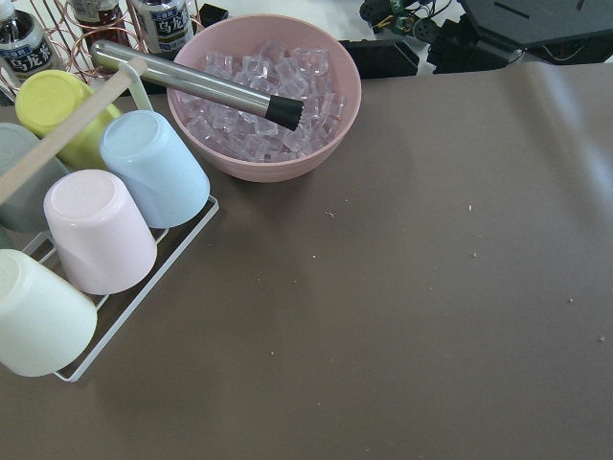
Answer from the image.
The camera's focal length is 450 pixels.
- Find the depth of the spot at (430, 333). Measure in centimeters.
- ~46.2 centimeters
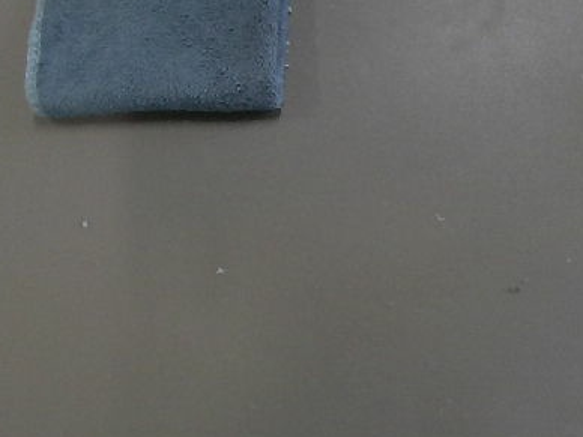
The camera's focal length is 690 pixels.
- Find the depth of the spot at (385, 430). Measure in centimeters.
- ~29.6 centimeters
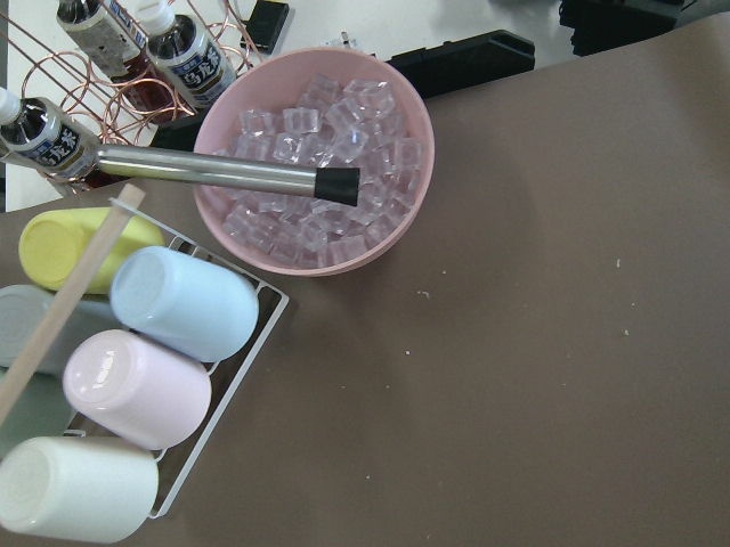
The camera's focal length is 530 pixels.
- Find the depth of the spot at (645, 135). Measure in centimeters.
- ~47.4 centimeters
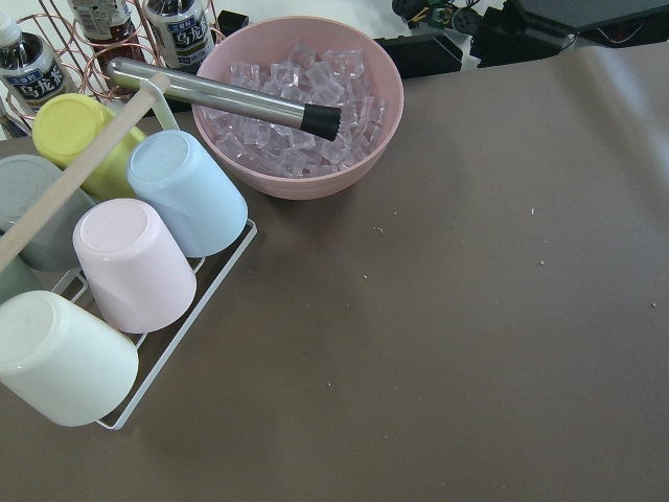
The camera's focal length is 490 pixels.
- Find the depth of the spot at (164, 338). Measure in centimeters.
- ~45.6 centimeters
